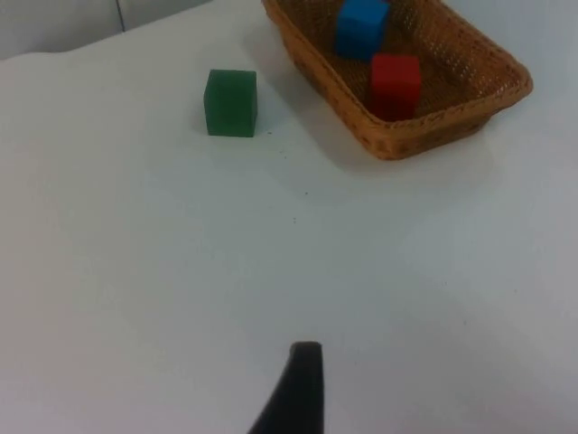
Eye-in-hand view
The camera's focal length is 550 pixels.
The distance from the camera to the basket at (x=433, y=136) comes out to 56 centimeters.
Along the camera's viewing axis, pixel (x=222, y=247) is 50 centimeters out.
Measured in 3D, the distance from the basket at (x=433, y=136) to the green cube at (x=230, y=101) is 21 centimeters.
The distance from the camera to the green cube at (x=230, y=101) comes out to 56 centimeters.
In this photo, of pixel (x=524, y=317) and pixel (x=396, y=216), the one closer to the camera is pixel (x=524, y=317).
